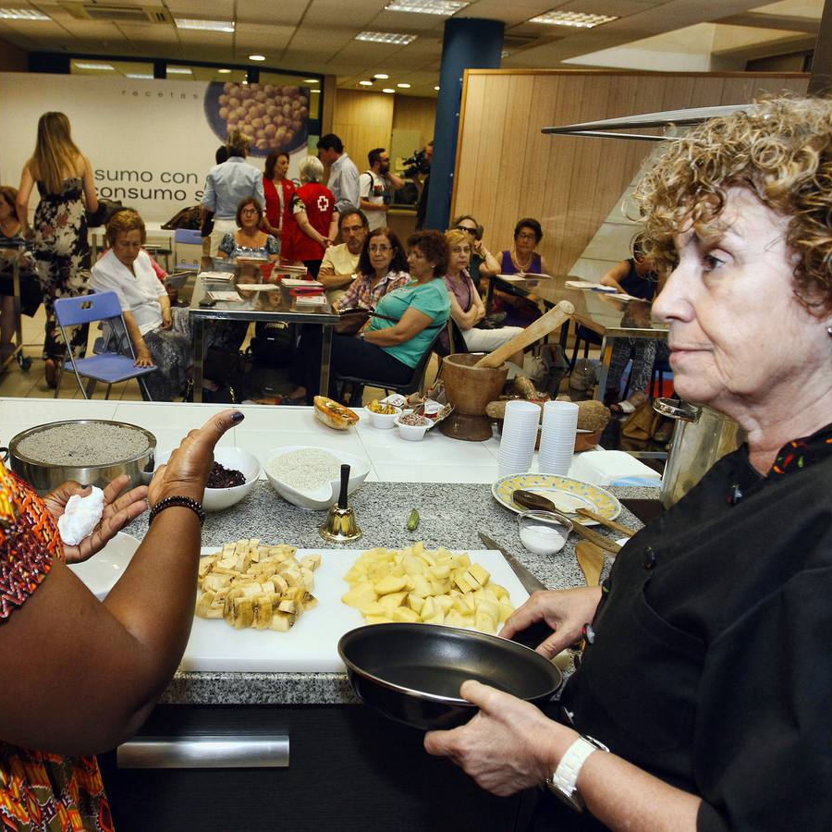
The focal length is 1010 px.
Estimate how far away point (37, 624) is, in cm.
88.7
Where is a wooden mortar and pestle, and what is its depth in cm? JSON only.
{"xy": [488, 377], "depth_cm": 213.0}
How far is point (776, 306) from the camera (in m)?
1.010
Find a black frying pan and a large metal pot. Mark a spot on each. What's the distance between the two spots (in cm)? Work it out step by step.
Black frying pan: at (438, 671), depth: about 130.3 cm
Large metal pot: at (77, 473), depth: about 161.6 cm
Gap across the image: about 58.7 cm
Depth gap = 161.6 - 130.3 = 31.3 cm
Straight-line distance = sqrt(gap across the image^2 + depth gap^2) = sqrt(58.7^2 + 31.3^2) = 66.5 cm
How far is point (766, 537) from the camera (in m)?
0.951
